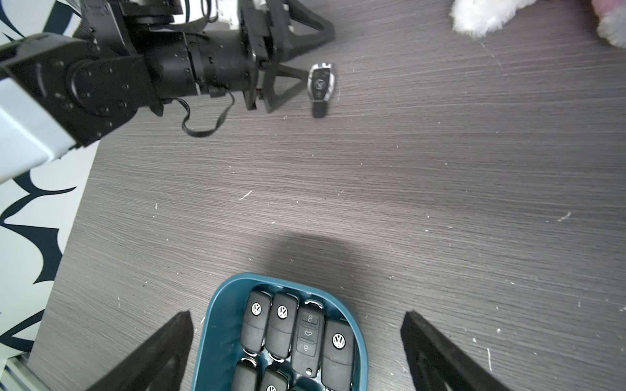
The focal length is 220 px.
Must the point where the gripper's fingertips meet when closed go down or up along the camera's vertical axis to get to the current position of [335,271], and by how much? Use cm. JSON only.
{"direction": "down", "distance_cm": 3.3}

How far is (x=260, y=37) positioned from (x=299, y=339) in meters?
0.288

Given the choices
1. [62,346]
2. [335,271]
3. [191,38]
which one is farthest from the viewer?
[62,346]

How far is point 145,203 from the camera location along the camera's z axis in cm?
41.8

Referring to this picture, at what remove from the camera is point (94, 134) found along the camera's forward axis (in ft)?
0.551

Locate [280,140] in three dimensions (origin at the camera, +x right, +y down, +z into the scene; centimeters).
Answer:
(-3.6, -7.8, 33.1)

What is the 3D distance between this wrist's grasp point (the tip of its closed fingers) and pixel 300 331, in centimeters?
16.7

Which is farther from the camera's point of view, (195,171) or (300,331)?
(195,171)

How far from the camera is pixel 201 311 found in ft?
1.046

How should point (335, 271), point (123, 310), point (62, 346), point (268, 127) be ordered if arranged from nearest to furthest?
point (335, 271) < point (268, 127) < point (123, 310) < point (62, 346)

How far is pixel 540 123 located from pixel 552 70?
5.5 centimetres

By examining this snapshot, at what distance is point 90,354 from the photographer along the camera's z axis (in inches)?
15.18

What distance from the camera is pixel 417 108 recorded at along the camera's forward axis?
266mm

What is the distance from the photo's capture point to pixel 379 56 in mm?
301

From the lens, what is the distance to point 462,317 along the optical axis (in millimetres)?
209

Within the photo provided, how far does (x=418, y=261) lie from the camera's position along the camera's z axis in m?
0.232

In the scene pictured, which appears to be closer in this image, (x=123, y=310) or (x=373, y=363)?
(x=373, y=363)

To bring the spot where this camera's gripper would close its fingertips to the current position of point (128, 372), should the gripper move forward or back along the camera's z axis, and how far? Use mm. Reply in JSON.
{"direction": "back", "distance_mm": 33}

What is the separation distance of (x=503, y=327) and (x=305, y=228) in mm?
212

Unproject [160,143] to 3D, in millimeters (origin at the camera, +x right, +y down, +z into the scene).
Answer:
(-289, -99, 439)

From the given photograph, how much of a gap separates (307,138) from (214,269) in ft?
0.744

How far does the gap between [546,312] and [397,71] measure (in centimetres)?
27.8

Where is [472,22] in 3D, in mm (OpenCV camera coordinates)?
(192, -185, 249)

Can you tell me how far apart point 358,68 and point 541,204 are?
250mm

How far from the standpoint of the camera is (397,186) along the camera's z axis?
25.5 centimetres

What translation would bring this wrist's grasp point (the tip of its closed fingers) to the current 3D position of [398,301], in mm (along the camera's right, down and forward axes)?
(99, 53, 136)
